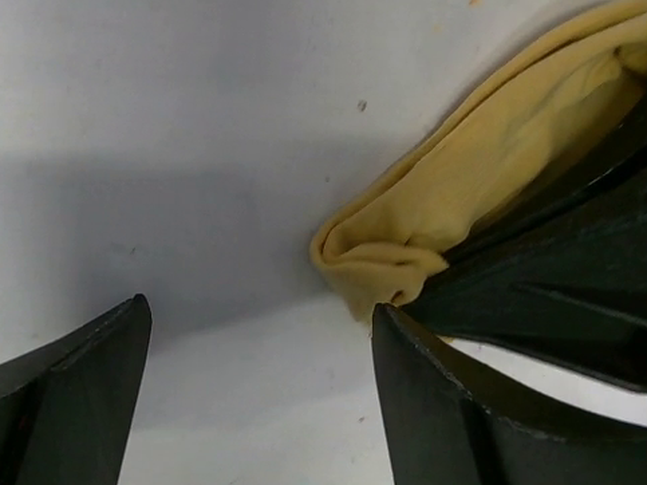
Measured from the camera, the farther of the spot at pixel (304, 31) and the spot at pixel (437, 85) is the spot at pixel (437, 85).
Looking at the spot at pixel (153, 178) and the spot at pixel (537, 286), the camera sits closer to the spot at pixel (153, 178).
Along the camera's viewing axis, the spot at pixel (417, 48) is 15.1 cm out.
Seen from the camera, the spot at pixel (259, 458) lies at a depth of 19.7 cm.
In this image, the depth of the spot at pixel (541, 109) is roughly 16.6 cm.
